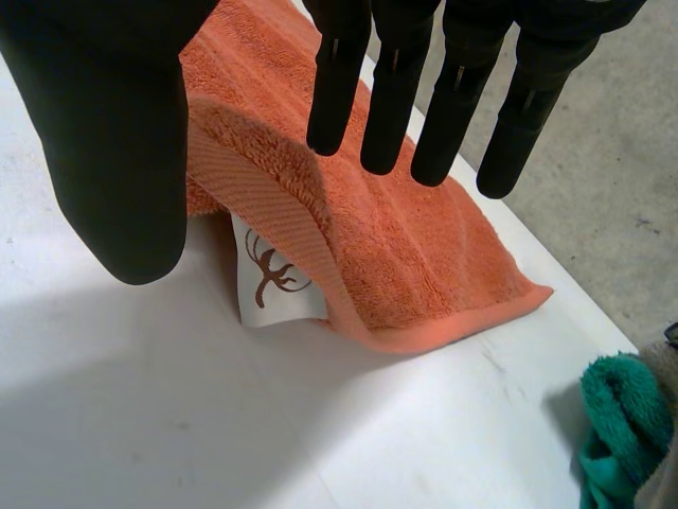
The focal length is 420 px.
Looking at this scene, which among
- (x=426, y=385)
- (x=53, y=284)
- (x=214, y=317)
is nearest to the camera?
(x=53, y=284)

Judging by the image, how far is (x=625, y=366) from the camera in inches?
8.60

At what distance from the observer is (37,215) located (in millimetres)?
131

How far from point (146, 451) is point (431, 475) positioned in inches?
4.30

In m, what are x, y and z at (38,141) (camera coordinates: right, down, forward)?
(-0.107, -0.040, 0.149)

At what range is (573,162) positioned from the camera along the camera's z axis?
55.3 cm

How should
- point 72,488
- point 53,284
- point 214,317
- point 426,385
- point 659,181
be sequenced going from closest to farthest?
point 72,488 < point 53,284 < point 214,317 < point 426,385 < point 659,181

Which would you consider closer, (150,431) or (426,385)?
(150,431)

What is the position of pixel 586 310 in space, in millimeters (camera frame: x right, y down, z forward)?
(293, 69, 483)

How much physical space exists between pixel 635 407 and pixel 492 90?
0.503 metres

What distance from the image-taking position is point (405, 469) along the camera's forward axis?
0.157 m

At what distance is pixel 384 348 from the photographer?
191mm

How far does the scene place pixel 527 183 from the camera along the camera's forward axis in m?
0.590

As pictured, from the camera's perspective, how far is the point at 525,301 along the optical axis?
0.333m

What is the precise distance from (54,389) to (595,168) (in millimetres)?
615

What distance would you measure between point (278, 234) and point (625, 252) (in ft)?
1.812

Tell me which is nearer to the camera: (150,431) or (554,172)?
(150,431)

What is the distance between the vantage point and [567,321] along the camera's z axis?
39.9 centimetres

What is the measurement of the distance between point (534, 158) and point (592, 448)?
0.447 metres

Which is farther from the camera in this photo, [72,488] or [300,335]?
[300,335]

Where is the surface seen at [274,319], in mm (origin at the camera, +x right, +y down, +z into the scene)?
(-22, 25, 153)

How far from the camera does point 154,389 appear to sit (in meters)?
0.120

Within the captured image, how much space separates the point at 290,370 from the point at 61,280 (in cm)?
8.0
